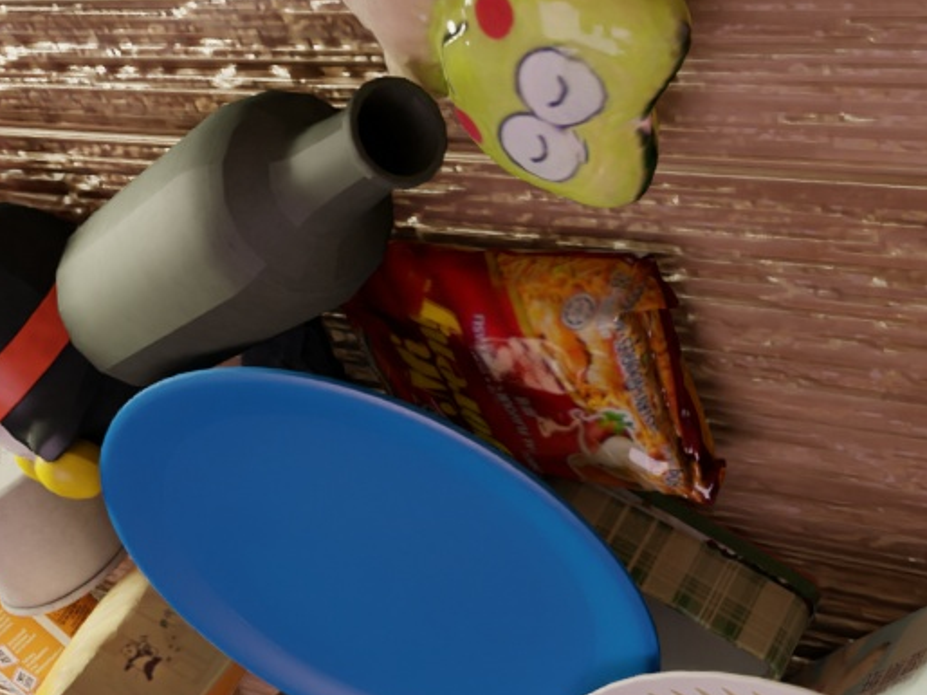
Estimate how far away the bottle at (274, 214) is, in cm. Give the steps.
Edge pixels: (60, 317), (446, 123)
Physical size ~ 14.2 cm
Apparent size = sqrt((446 - 60)**2 + (317 - 123)**2) = 432 px
Focal length ~ 1650 px
Distance from the camera = focal length * physical size / apparent size = 1650 * 14.2 / 432 = 54.2 cm
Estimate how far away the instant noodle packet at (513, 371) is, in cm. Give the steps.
Edge pixels: (345, 316), (693, 386)
Physical size ~ 12.1 cm
Apparent size = sqrt((693 - 345)**2 + (386 - 316)**2) = 355 px
Distance from the camera = focal length * physical size / apparent size = 1650 * 12.1 / 355 = 56.2 cm
